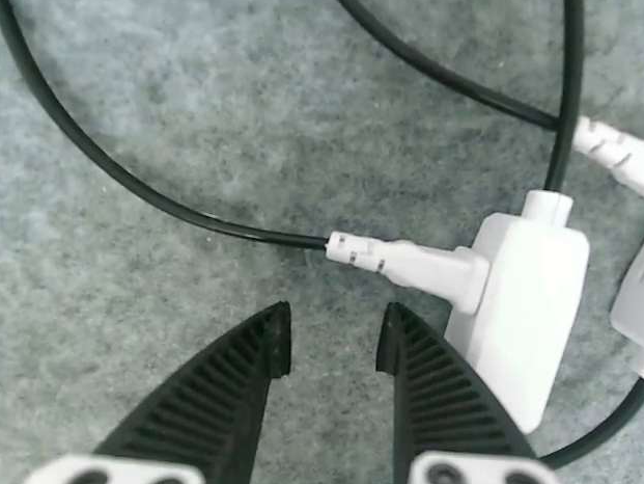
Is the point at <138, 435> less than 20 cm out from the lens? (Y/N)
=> Y
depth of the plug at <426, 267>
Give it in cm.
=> approx. 11.7 cm
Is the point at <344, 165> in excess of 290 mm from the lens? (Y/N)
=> N
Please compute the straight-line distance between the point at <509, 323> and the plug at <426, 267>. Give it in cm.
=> approx. 2.3 cm
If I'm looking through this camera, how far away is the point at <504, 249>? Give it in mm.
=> approx. 113 mm
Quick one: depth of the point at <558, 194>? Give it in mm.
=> approx. 114 mm
